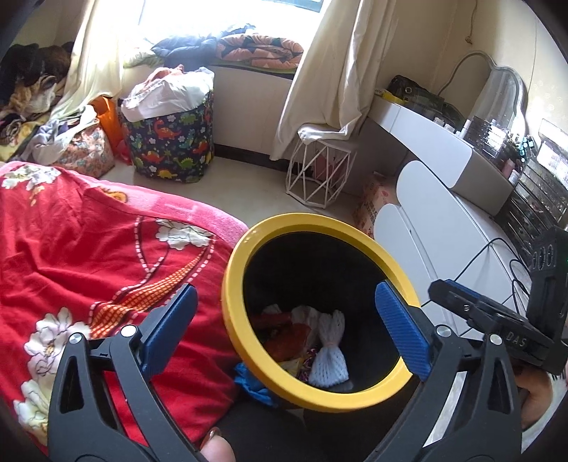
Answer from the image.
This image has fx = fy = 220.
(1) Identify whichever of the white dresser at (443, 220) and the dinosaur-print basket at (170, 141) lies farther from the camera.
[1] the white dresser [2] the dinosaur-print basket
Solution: 2
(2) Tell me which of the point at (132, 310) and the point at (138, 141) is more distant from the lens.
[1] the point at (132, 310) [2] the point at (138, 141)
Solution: 2
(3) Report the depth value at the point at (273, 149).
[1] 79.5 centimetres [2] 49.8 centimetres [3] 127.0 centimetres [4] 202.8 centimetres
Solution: 3
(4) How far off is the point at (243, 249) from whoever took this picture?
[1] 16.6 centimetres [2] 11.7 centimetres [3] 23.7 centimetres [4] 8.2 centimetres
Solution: 3
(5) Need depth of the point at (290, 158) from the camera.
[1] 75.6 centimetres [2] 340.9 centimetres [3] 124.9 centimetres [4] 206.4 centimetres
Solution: 3
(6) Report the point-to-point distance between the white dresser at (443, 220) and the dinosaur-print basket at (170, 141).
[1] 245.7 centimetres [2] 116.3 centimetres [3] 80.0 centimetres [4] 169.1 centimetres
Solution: 2
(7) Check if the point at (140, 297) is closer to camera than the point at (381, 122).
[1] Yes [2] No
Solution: 1
